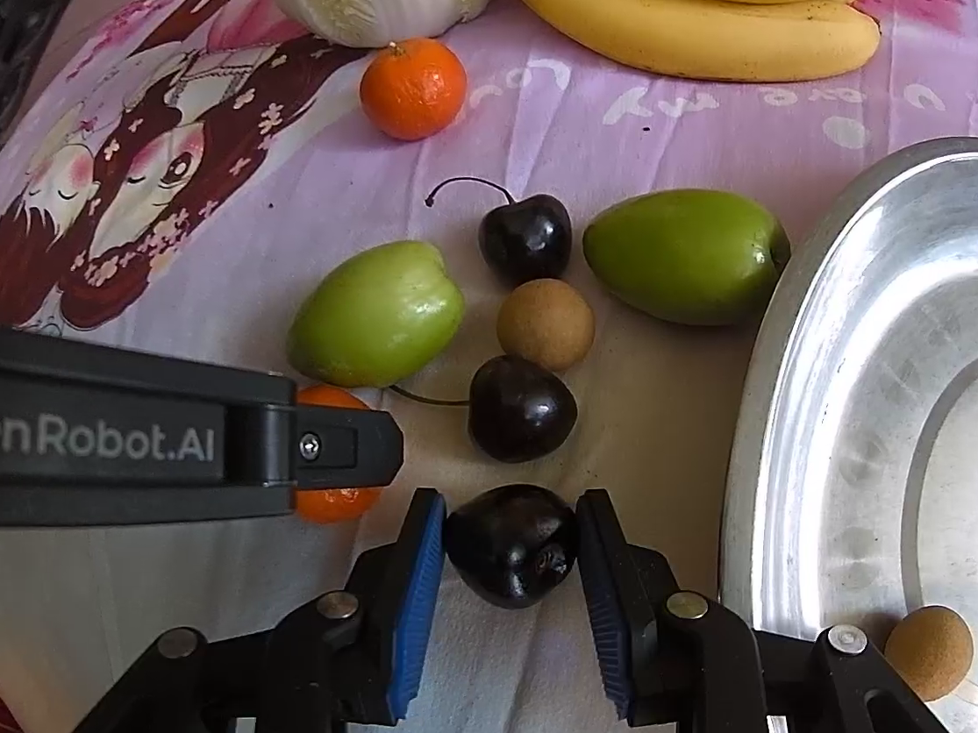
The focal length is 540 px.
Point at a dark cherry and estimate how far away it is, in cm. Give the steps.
Location: (526, 236)
Edges: (480, 249), (535, 194)
Apparent size = sqrt((535 - 480)**2 + (249 - 194)**2) = 78 px
Actual size ~ 2.3 cm
Distance = focal length * actual size / apparent size = 540 * 2.3 / 78 = 15.9 cm
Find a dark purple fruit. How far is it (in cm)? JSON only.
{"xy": [511, 541], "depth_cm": 11.2}
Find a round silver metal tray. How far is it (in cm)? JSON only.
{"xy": [887, 442], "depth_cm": 12.3}
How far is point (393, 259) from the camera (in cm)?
14.4
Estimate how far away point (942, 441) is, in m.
0.119
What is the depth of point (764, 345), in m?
0.109
